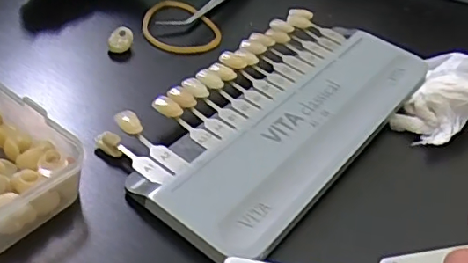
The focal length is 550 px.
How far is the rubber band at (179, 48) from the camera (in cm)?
26.8
